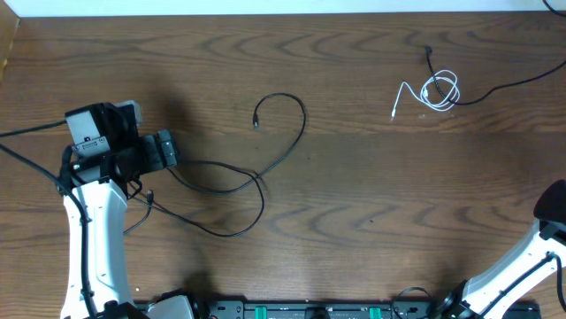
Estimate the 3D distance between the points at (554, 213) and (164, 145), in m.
0.602
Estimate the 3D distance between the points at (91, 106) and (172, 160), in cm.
17.8
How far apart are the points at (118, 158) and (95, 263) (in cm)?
16.6
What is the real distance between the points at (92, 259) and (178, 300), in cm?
25.3
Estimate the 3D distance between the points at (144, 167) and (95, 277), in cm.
30.0
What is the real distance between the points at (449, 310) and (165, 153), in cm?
56.9
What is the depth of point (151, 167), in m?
0.714
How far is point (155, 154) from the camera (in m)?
0.709
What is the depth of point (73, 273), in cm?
44.1
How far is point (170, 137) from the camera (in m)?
0.728
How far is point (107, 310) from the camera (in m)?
0.405
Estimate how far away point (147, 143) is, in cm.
70.6
